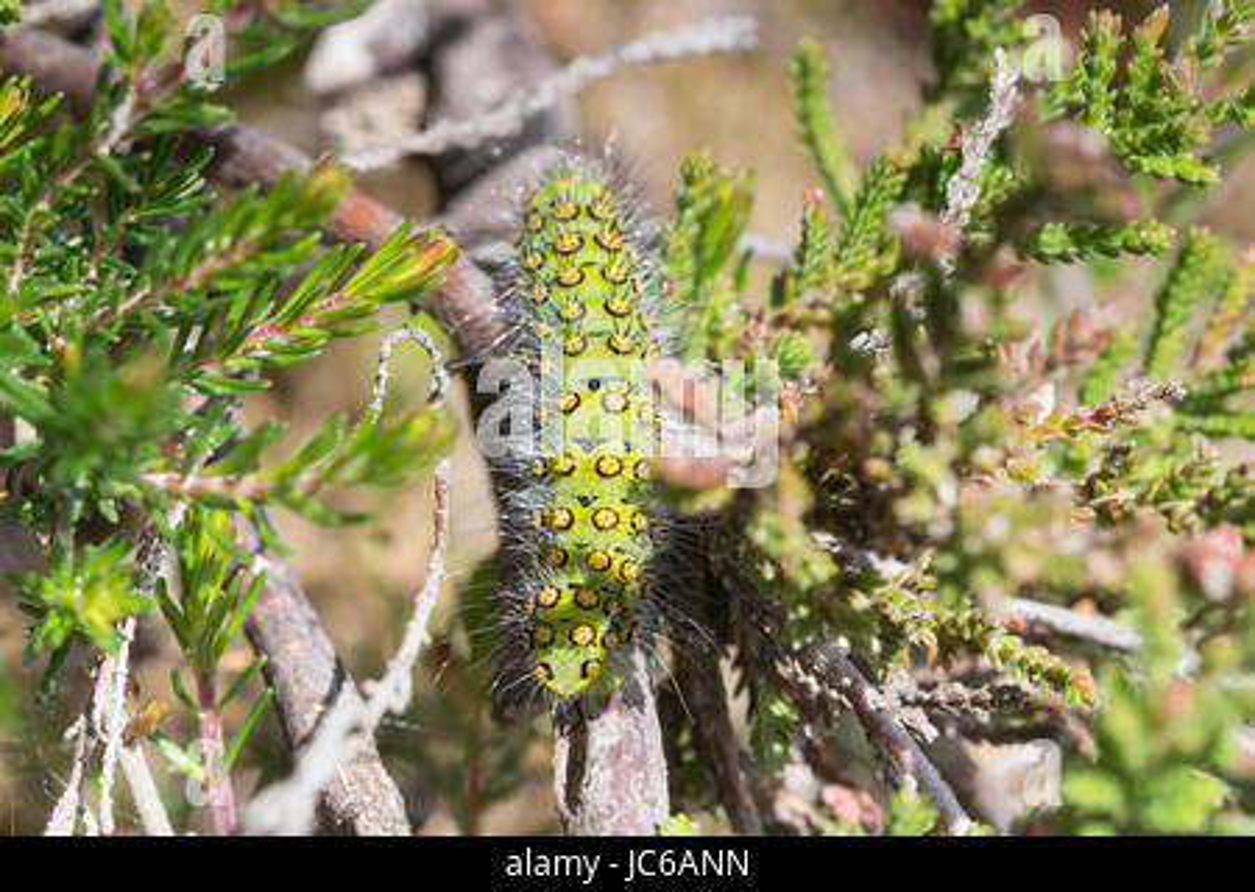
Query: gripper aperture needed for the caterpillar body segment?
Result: 0.5 inches
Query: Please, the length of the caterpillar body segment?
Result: 2.0 inches
